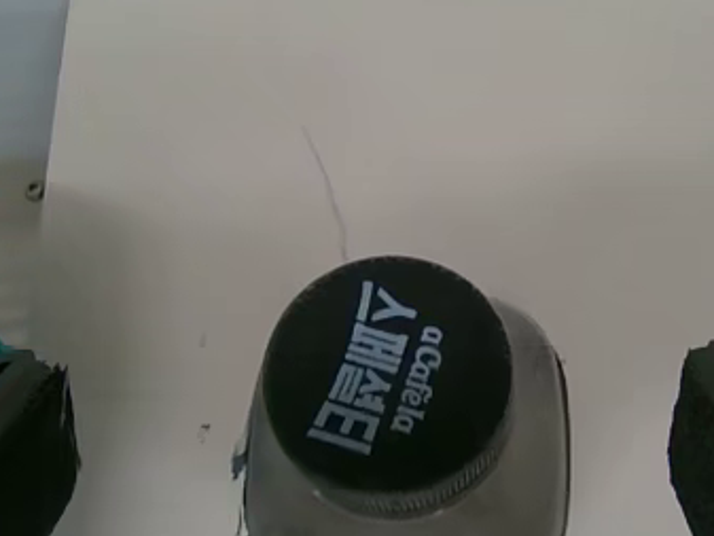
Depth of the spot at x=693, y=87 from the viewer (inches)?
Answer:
Estimated at 13 inches.
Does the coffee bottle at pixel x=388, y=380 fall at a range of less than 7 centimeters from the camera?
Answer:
Nope
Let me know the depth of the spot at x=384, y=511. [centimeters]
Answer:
It's 13 centimeters away.
